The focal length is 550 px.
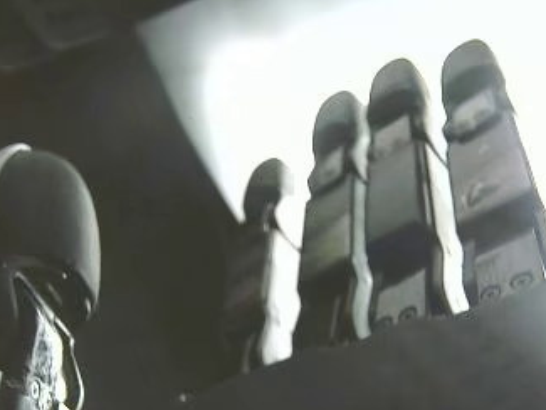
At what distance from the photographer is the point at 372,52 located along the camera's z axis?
51.9cm

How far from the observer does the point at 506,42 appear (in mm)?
434

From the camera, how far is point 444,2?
17.88 inches

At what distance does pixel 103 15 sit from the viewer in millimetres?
600

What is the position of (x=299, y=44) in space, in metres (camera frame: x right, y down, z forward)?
(0.026, -0.156, 0.571)

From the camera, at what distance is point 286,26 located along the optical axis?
1.880ft

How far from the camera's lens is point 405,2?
1.561 feet

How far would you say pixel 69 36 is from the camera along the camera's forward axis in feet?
1.880

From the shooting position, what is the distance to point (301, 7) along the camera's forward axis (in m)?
0.550

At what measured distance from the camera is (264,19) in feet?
1.923
